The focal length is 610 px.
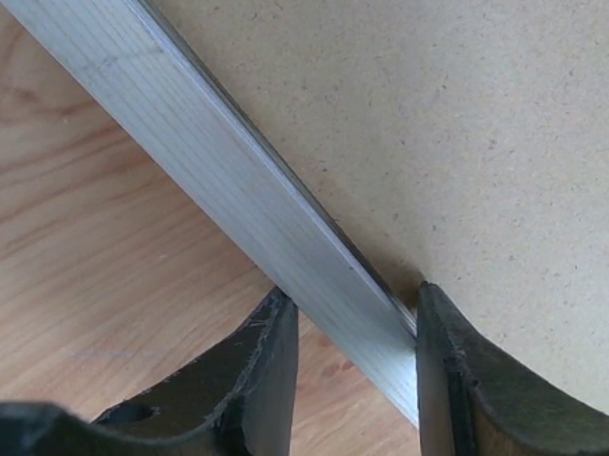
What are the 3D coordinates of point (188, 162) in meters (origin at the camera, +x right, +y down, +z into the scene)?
(-0.024, -0.014, 0.128)

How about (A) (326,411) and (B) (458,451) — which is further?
(A) (326,411)

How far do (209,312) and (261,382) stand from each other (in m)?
0.068

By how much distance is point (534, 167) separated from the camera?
0.146m

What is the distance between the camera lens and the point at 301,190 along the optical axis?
14.2 cm

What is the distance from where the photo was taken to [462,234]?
15.3 cm

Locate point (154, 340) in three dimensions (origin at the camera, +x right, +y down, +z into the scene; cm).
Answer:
(-3.7, 2.8, 15.6)

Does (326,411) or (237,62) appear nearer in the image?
(237,62)

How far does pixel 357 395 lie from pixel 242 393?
0.102 metres

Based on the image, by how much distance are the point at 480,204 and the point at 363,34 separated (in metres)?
0.053

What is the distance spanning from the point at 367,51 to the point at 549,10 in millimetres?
42

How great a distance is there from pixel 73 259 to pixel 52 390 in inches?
1.53

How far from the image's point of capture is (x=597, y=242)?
159 millimetres

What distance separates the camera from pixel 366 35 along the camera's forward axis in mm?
128

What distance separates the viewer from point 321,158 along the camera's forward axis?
141 mm

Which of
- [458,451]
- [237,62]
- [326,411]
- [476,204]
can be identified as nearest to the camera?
[458,451]

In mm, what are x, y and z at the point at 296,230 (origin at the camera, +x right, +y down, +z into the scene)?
(-2, 0, 140)

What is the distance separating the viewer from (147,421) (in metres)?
0.070

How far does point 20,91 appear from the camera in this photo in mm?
123

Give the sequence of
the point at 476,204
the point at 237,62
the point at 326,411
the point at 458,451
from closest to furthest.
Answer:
1. the point at 458,451
2. the point at 237,62
3. the point at 476,204
4. the point at 326,411

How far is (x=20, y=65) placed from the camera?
4.77 inches

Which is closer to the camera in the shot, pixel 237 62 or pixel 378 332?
pixel 237 62
